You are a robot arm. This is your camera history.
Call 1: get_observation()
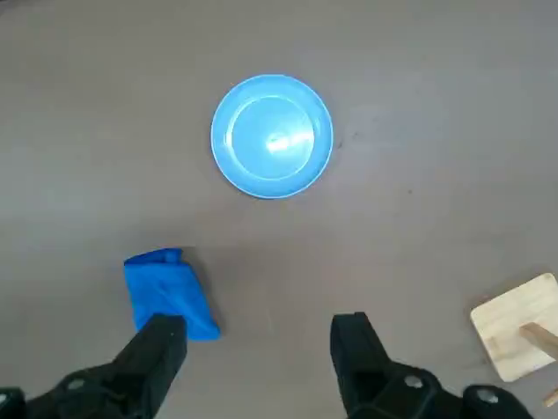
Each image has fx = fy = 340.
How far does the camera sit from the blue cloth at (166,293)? approximately 57.2 cm
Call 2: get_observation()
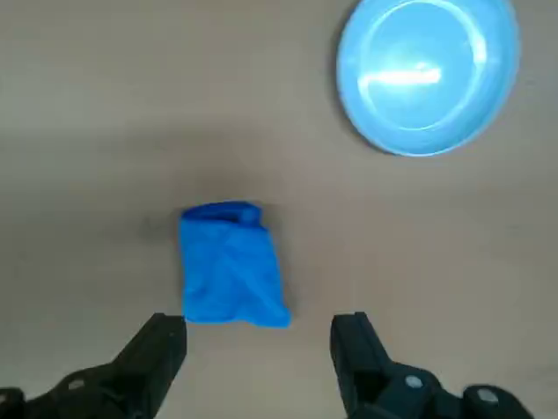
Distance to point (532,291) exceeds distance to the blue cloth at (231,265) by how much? approximately 7.0 cm
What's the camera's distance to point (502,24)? approximately 36.6 cm
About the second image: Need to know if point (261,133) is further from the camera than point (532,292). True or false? false
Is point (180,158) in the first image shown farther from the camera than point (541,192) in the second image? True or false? true
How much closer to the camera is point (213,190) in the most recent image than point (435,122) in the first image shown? 14.5 cm
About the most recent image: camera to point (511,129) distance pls approximately 42.0 cm
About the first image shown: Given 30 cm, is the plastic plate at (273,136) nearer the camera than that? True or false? false
